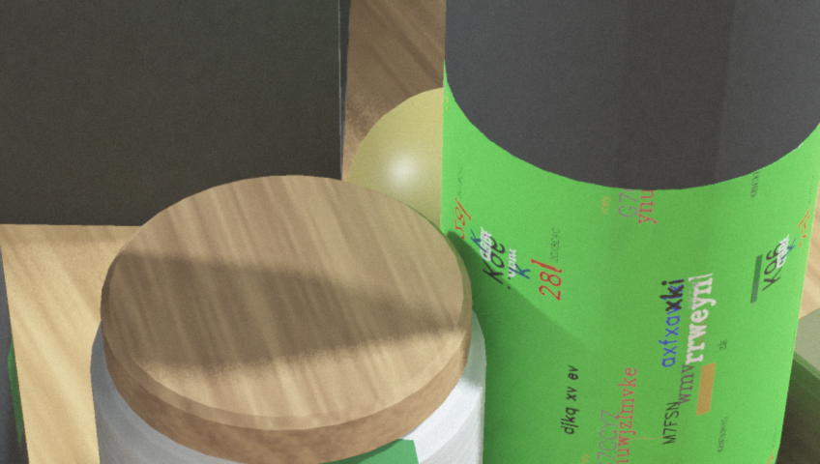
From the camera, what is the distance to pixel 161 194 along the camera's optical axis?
29.83 inches

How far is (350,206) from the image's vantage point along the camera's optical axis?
1.908 feet

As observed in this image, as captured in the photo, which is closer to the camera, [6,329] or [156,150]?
[6,329]

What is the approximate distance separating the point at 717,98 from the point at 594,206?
0.04 m

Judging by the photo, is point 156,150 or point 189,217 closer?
point 189,217

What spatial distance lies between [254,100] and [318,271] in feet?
0.58

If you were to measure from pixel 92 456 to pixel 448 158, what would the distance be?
16.8cm

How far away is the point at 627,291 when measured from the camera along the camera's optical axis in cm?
56.2

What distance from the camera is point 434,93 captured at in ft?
2.34

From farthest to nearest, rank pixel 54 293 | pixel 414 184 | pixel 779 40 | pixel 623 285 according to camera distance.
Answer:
pixel 54 293 > pixel 414 184 > pixel 623 285 > pixel 779 40

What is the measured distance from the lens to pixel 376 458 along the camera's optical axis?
545mm

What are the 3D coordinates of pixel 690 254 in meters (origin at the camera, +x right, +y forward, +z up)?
(0.062, 0.556, -0.005)

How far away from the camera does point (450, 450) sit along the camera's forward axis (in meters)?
0.56

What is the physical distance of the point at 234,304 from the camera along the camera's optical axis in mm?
556

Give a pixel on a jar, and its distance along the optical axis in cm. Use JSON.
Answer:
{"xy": [288, 333], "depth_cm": 55.0}

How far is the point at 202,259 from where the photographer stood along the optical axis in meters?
0.57

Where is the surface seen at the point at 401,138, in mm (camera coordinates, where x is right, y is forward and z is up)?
(-2, 702, 26)

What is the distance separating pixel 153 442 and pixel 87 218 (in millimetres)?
226
